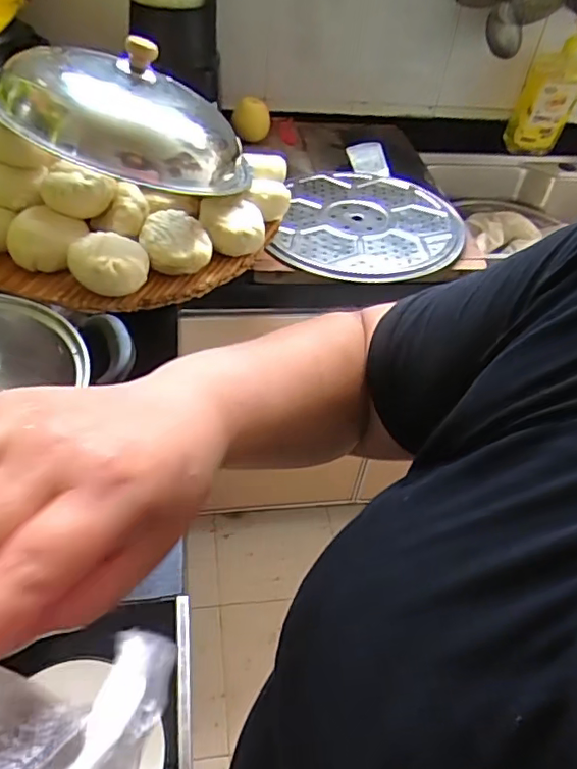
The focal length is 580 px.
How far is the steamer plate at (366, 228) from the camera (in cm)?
97.4
